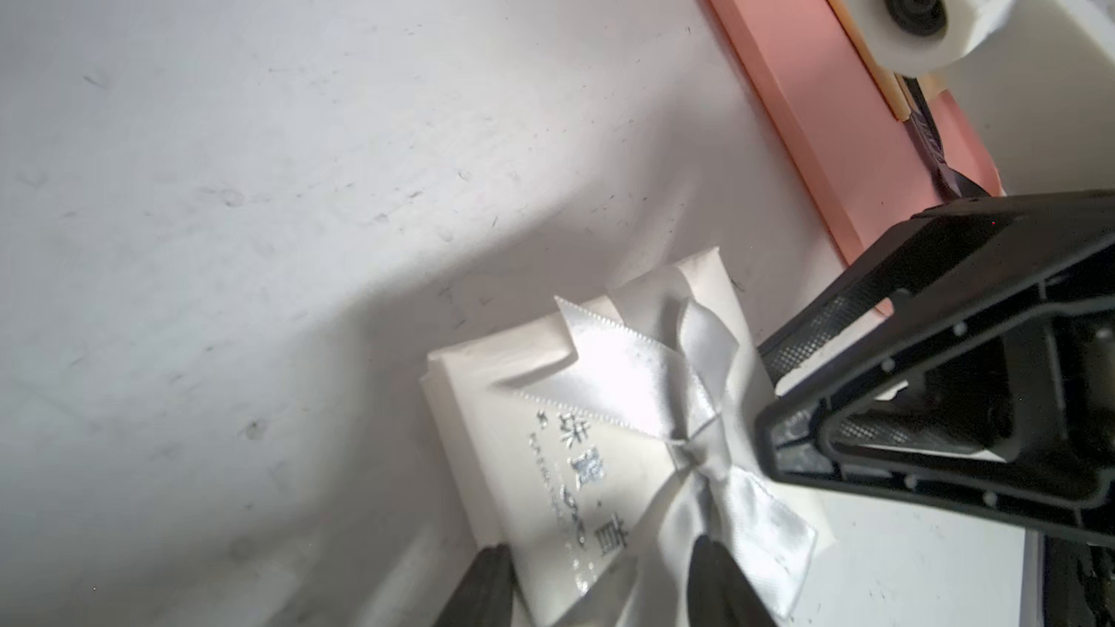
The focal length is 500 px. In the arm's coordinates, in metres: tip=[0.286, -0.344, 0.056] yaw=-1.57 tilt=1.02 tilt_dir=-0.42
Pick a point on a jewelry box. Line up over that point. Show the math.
Jewelry box: at (587, 442)
Where the gripper would land: (600, 564)
Offset right in the image ≈ -0.004 m
Offset up in the image ≈ 0.021 m
Image right, in the arm's axes = (cos(yaw), sin(yaw)) = (cos(-1.57), sin(-1.57)) = (0.001, -1.000)
Image up, in the arm's axes = (-sin(yaw), cos(yaw)) = (1.000, 0.001)
Move = offset right · image right + offset up · image up = -0.004 · (0.001, -1.000) + 0.021 · (1.000, 0.001) = (0.021, 0.004) m
New position = tip + move = (0.286, -0.344) + (0.021, 0.004) = (0.307, -0.340) m
Length of the move = √(0.021² + 0.004²) = 0.021 m
Lined up to begin with (within 0.02 m)? 0.021 ≥ 0.02, so no
